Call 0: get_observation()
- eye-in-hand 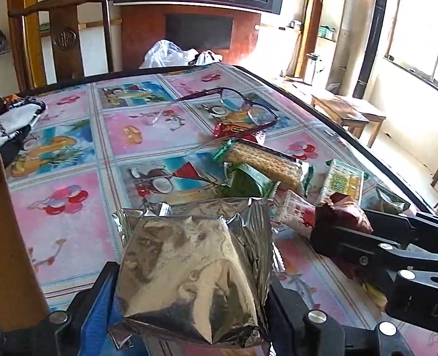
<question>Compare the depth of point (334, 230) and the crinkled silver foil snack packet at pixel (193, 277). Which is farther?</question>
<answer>point (334, 230)</answer>
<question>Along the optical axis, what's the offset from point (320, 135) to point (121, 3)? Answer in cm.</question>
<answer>71.7cm</answer>
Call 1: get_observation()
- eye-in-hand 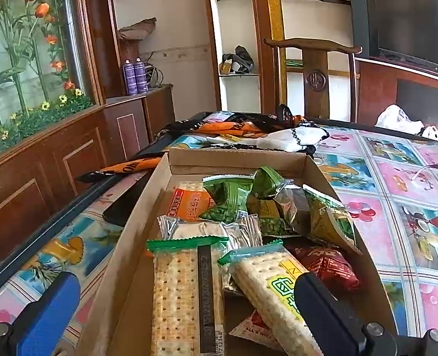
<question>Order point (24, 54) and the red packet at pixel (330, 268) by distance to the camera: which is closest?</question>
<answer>the red packet at pixel (330, 268)</answer>
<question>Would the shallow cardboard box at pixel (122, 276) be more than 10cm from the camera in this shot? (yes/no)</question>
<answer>yes</answer>
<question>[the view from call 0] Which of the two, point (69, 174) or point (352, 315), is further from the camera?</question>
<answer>point (69, 174)</answer>
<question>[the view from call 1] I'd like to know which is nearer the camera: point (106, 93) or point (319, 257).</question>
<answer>point (319, 257)</answer>
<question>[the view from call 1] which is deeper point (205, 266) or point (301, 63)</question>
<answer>point (301, 63)</answer>
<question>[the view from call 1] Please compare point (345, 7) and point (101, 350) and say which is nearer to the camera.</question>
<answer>point (101, 350)</answer>
